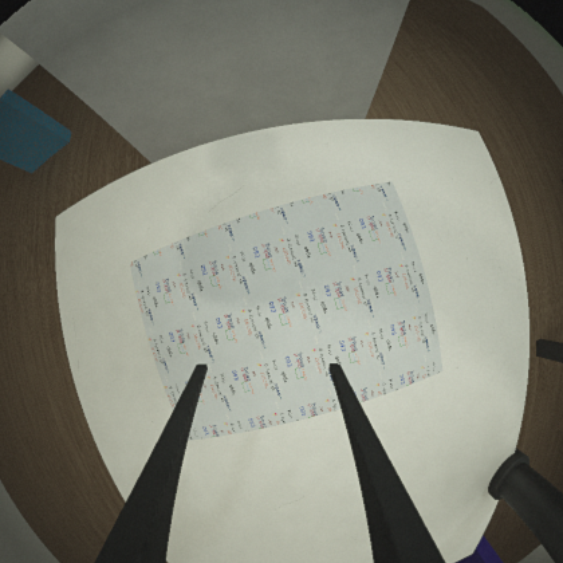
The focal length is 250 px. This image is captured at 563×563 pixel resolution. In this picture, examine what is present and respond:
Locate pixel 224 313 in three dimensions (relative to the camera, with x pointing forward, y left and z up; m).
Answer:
(0.230, 0.054, -0.029)

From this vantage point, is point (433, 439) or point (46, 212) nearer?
point (433, 439)

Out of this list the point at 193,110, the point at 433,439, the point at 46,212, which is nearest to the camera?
the point at 433,439

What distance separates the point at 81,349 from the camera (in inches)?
9.20

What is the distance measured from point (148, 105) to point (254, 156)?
0.42m

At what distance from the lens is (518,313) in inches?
8.57

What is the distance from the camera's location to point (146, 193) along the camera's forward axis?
245 mm

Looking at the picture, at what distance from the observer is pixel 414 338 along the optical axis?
0.22 metres

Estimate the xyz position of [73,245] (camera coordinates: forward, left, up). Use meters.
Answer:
(0.245, 0.273, 0.059)

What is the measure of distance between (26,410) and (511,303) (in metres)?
2.54

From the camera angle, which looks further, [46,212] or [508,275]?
[46,212]

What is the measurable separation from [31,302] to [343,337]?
72.74 inches

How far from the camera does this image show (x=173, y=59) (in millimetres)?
314

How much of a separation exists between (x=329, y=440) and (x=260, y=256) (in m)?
0.20

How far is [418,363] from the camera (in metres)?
0.22

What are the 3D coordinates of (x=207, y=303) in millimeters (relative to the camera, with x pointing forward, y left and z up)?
(231, 72, -20)

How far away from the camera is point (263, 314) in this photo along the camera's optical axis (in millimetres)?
229

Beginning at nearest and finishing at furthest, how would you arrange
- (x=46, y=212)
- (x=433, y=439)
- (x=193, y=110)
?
(x=433, y=439) → (x=193, y=110) → (x=46, y=212)

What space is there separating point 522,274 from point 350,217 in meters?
0.26

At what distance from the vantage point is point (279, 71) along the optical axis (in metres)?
0.42

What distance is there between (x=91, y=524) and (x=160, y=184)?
2619mm

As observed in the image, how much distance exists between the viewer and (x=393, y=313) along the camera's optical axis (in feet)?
0.74
